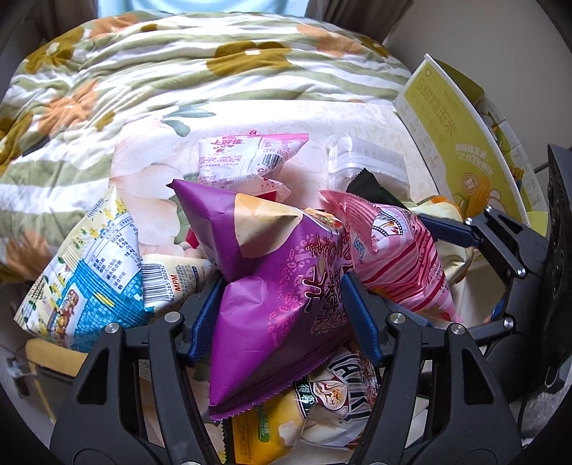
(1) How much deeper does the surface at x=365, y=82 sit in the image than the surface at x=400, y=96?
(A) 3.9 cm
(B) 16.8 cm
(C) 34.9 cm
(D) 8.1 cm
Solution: (C)
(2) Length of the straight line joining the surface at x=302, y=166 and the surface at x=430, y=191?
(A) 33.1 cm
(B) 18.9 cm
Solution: (B)
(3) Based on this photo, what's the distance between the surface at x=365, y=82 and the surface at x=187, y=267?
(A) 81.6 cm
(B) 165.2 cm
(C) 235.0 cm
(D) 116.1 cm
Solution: (A)
